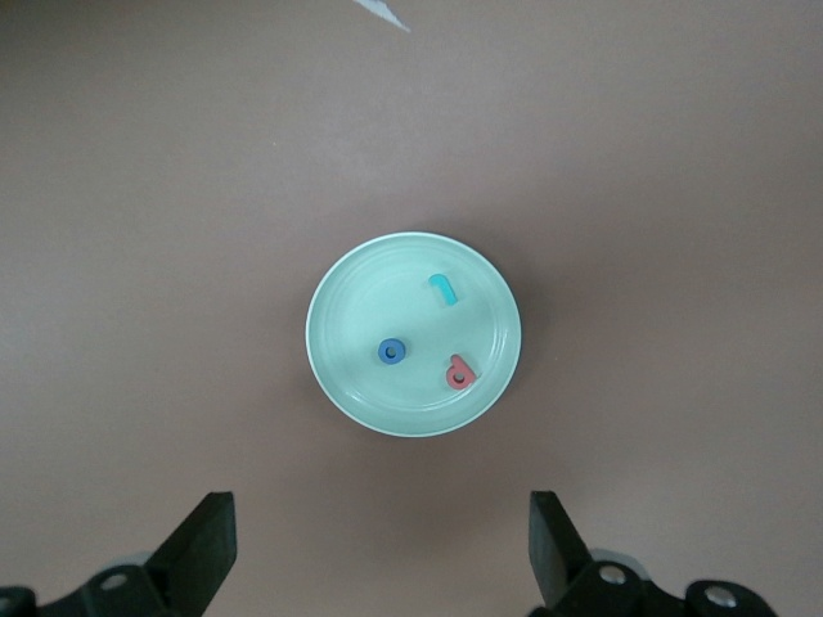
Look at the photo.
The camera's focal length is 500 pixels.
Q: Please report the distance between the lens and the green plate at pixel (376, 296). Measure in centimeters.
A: Roughly 46.9 centimeters from the viewpoint.
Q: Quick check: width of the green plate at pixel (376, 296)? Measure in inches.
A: Close to 7.7 inches.
